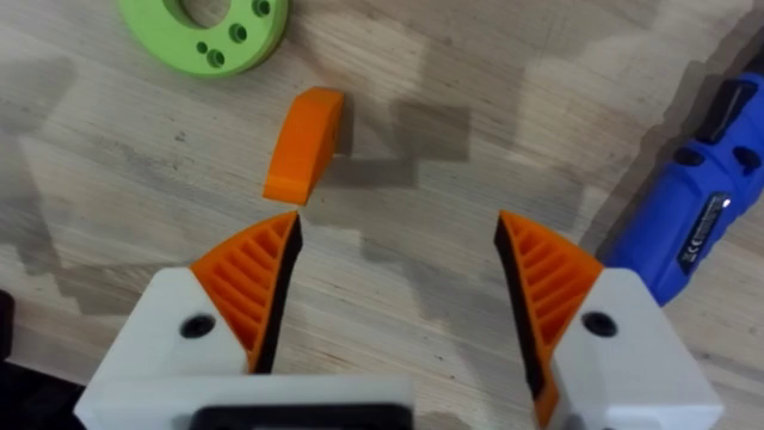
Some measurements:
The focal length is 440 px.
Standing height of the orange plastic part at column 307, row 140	8.8 cm
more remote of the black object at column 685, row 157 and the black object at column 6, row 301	the black object at column 6, row 301
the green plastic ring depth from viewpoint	23.7 cm
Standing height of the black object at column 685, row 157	3.3 cm
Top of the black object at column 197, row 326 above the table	19.8 cm
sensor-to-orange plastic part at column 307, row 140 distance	20.8 cm
